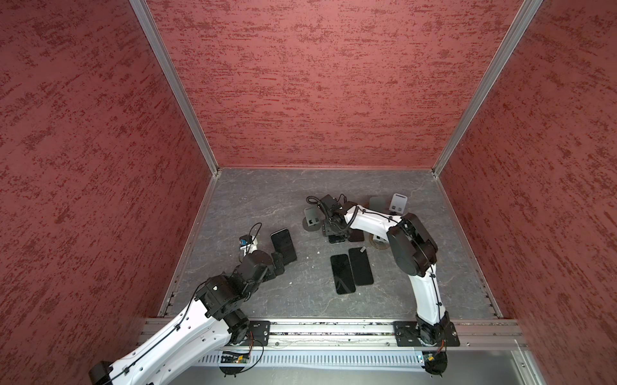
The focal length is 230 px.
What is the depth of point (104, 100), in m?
0.619
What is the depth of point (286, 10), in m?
0.724
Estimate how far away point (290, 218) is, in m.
1.039
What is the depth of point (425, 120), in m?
1.035
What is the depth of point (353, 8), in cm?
71.5
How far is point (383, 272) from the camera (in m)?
0.888
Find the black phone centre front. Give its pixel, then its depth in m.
(361, 264), 0.903 m
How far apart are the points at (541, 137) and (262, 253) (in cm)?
88.3
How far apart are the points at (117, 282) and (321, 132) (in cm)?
90.0
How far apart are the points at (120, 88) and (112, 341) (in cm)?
71.7
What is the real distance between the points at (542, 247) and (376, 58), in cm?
80.4
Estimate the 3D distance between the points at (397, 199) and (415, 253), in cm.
46.9
